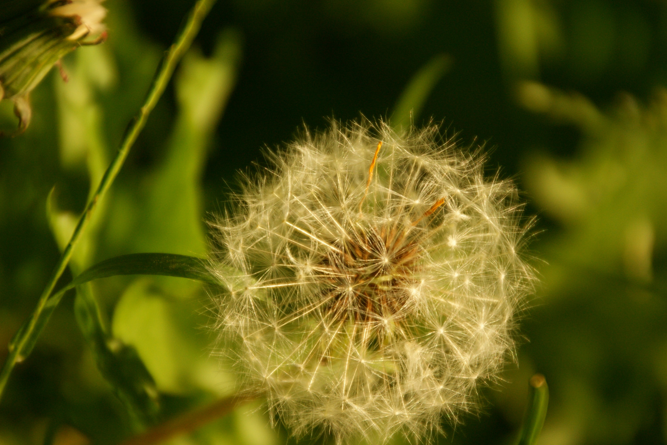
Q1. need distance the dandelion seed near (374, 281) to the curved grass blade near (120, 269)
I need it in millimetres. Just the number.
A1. 32

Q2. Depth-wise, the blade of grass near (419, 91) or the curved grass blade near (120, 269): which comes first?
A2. curved grass blade

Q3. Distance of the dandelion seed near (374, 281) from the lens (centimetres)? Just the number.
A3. 10.2

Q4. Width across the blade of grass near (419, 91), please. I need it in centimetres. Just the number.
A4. 0.4

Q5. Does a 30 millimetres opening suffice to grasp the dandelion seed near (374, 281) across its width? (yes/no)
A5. No.

